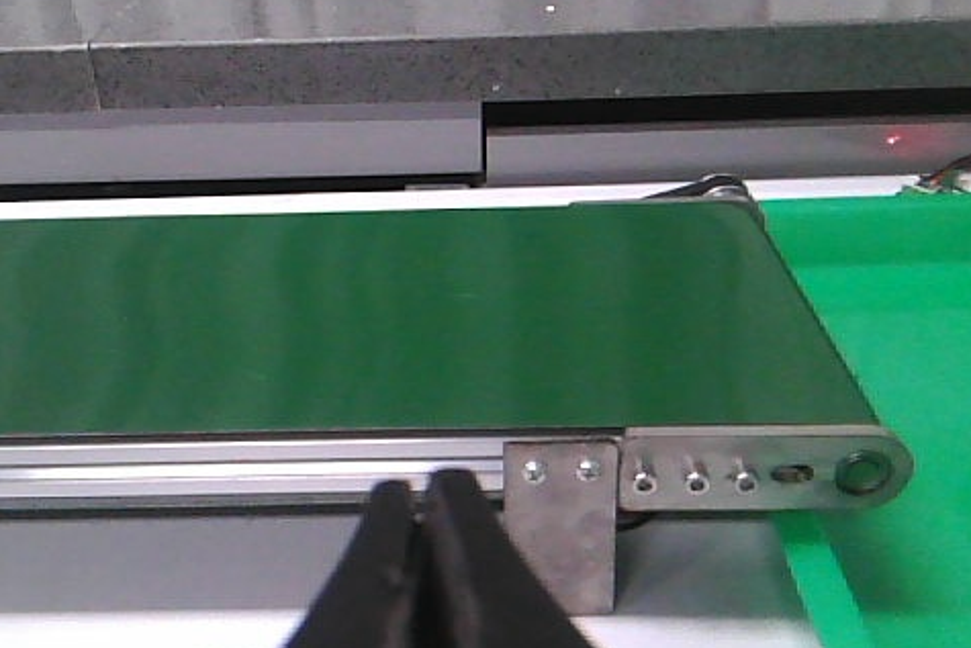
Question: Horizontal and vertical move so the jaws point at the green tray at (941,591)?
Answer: Right 0.161 m and down 0.134 m.

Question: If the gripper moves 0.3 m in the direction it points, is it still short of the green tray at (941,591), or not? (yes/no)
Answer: No.

